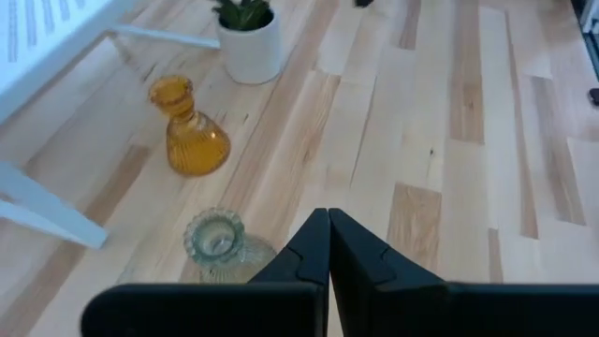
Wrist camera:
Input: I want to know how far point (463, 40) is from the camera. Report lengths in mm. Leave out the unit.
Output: 457
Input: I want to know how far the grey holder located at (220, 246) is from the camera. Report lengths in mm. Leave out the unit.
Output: 202
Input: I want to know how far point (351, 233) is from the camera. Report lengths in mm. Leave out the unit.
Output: 84
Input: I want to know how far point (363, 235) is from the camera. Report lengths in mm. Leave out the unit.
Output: 82
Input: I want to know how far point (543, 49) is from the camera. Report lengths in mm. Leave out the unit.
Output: 443
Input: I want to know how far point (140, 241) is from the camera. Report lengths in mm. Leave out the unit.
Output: 290
